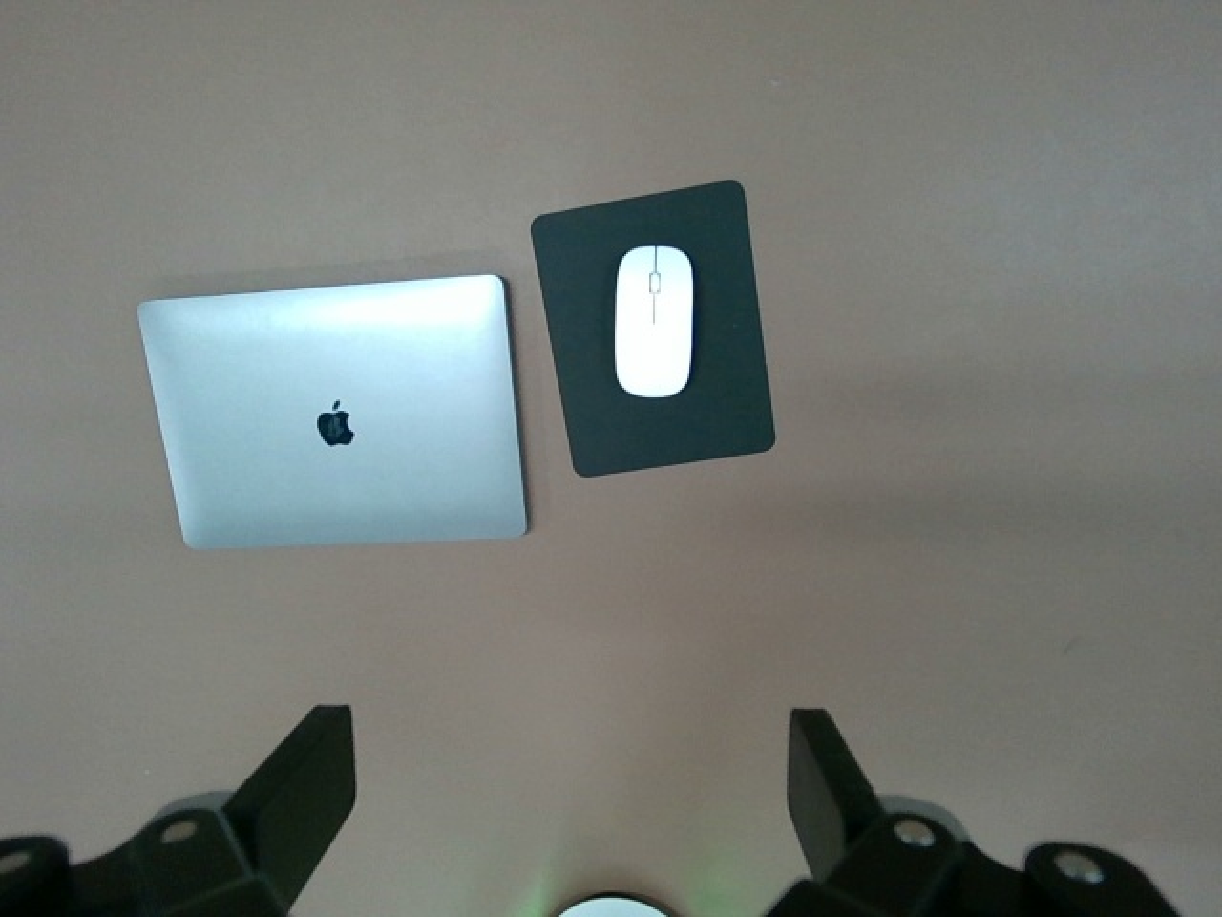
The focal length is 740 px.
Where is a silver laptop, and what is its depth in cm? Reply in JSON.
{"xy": [333, 415], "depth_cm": 60.1}
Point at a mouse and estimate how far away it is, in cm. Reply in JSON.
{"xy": [655, 291], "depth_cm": 55.3}
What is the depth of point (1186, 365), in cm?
55.6
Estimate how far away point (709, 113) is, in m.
0.540
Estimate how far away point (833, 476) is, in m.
0.593
